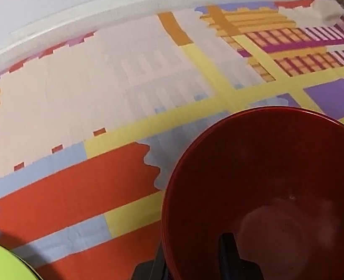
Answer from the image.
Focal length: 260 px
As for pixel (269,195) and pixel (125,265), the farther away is pixel (125,265).
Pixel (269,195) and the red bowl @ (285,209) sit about 0.014m from each other.
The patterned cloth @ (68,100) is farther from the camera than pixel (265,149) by 0.162m.
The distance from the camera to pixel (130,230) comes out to 0.200m.
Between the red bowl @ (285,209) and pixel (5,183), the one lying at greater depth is pixel (5,183).
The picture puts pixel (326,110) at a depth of 0.276m.
